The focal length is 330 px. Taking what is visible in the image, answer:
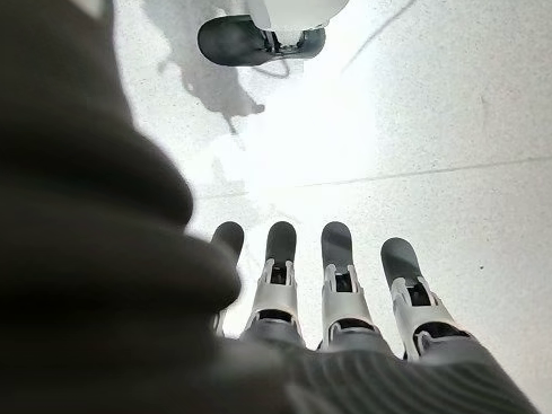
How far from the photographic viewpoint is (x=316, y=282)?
61.5 cm

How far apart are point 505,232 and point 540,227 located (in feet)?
0.19

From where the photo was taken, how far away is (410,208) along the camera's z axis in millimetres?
581

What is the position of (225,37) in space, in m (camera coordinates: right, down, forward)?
(-0.072, -0.239, 0.490)

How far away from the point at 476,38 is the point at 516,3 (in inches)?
2.72

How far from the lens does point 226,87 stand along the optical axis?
0.55 m

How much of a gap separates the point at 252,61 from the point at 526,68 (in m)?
0.42

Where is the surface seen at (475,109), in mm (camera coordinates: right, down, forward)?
(316, -153, 541)

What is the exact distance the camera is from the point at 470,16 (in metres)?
0.51

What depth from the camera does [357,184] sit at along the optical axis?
575 mm

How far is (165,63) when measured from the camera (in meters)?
0.54

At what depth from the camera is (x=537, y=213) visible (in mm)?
576

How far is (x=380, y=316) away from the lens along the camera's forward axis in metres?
0.63

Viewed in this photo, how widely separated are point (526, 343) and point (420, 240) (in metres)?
0.31

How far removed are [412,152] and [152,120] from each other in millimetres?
431

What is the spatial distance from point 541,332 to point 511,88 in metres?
0.46

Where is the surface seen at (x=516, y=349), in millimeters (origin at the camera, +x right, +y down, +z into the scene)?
(469, 278, 639)

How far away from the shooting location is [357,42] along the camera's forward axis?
52.4 centimetres
